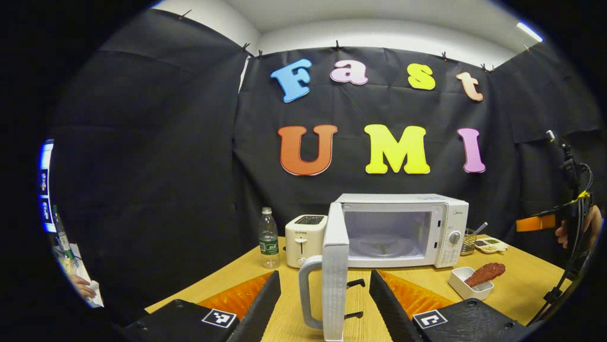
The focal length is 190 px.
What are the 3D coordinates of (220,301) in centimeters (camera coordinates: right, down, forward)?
(-5.5, 8.5, 8.2)

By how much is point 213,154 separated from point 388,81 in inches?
39.80

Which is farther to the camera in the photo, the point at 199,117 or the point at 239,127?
the point at 239,127

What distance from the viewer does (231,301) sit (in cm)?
8.4

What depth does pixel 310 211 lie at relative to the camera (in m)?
0.897

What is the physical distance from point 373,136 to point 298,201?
1.721 feet

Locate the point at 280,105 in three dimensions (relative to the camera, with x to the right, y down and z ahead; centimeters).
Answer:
(-13.7, -41.2, 100.1)

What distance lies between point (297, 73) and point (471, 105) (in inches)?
42.20

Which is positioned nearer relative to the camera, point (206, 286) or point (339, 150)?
point (206, 286)

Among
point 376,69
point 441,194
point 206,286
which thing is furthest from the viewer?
point 376,69

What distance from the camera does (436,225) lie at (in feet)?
1.388

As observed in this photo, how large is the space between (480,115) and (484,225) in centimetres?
79.9

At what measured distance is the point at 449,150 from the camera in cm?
77.1

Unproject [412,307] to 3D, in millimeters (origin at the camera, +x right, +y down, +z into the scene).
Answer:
(57, 84, 66)

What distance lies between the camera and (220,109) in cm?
87.3

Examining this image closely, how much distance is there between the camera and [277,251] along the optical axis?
519mm

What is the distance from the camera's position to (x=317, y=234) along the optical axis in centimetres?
50.6

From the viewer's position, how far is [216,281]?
387 mm

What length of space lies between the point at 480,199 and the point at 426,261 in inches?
25.42

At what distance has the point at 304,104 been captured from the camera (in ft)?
3.223

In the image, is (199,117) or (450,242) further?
(199,117)

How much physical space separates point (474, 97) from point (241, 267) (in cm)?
155.5

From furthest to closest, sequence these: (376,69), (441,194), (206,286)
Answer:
1. (376,69)
2. (441,194)
3. (206,286)
